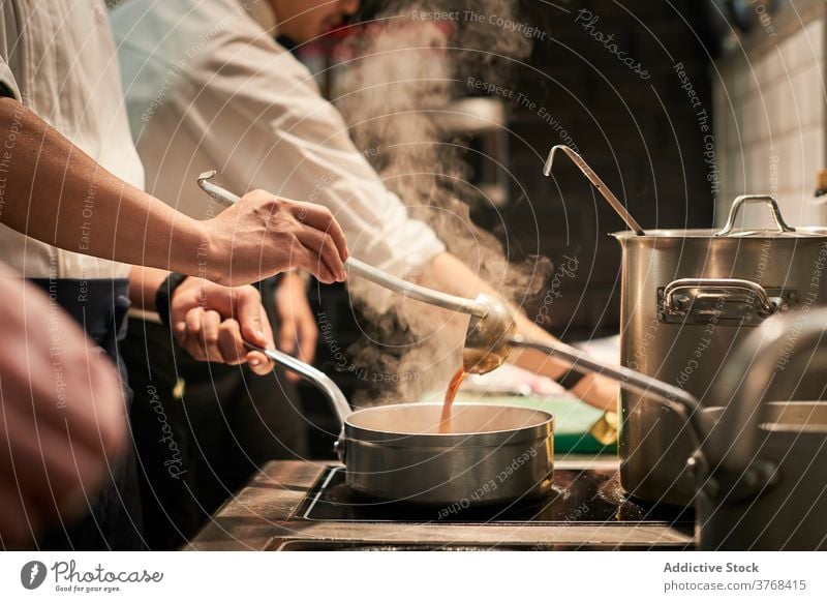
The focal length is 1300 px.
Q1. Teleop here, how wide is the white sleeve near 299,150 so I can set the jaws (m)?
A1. 0.15 metres

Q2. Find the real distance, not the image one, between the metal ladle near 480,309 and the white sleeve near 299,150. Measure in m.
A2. 0.47 metres

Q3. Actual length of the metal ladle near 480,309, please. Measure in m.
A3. 0.33 metres

